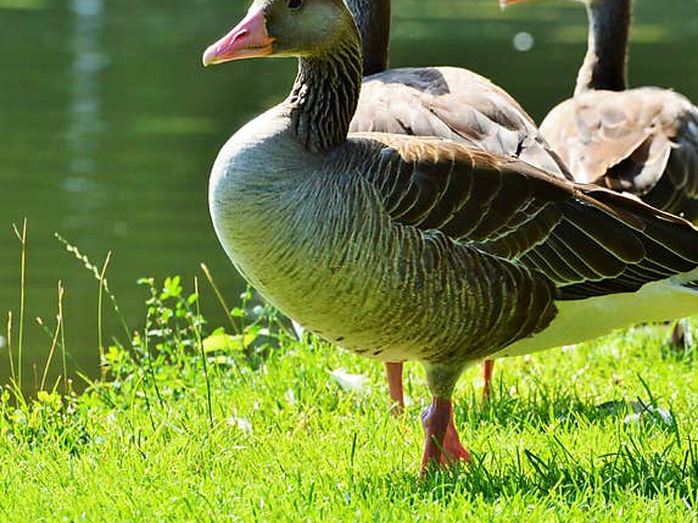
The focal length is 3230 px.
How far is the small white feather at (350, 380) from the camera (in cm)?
1448.4
